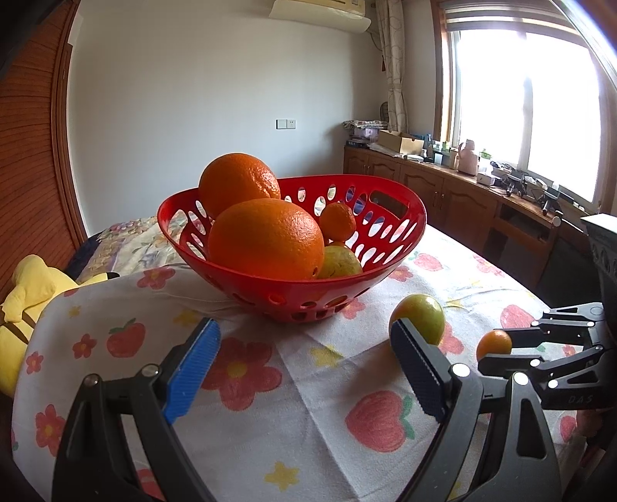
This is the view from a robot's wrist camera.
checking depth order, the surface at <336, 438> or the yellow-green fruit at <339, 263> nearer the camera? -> The surface at <336, 438>.
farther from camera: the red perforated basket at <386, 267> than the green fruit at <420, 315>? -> No.
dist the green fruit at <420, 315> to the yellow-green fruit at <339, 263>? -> 3.2 inches.
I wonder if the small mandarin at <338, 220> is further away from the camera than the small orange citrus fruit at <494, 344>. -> Yes.
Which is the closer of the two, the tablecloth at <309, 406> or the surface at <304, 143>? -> The tablecloth at <309, 406>.
